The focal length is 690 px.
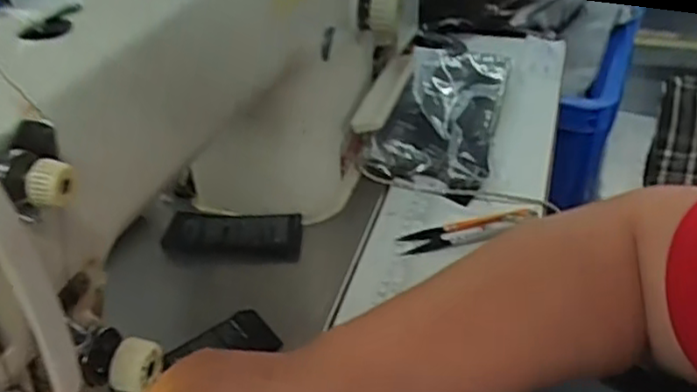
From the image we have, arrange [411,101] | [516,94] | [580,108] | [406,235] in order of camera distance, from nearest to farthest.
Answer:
[406,235] < [411,101] < [516,94] < [580,108]

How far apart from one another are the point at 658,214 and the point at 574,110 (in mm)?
342

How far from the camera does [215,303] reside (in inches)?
19.91

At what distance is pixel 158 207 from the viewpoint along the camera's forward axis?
20.75 inches

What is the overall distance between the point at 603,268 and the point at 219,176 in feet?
0.880

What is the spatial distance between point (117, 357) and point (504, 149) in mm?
398

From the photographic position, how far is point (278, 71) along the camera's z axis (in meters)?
0.428

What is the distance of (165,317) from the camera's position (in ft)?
1.689

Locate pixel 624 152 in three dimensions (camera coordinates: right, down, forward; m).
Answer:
(0.429, -0.067, 1.074)

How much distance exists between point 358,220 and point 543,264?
16.8cm

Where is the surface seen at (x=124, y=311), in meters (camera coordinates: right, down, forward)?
(-0.168, 0.086, 0.518)

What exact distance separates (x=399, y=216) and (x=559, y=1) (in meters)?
0.529

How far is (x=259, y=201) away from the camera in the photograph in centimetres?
51.9

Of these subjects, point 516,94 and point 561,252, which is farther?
point 516,94

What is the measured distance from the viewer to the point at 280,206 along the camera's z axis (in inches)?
20.57

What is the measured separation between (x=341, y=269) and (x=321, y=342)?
118 mm

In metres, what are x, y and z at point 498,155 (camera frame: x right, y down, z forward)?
(0.123, -0.033, 0.567)

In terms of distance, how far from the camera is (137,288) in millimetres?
510

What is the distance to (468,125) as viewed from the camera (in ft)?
1.857

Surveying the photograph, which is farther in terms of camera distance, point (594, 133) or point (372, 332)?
point (594, 133)

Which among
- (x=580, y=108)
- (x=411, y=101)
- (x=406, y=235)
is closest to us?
(x=406, y=235)

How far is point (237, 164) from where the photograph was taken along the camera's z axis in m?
0.494

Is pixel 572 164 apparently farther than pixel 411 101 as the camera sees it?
Yes
